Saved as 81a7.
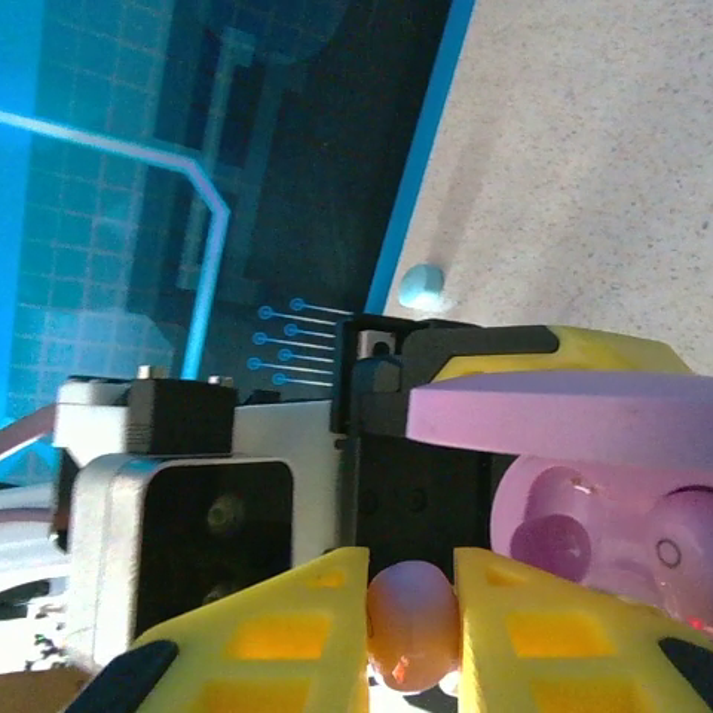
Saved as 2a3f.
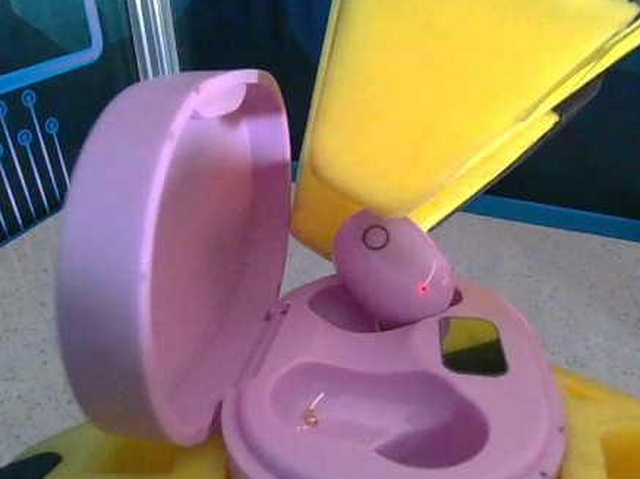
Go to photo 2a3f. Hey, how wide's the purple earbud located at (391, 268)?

1.9 cm

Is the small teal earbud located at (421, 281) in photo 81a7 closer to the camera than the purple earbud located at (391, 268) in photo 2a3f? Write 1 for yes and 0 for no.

0

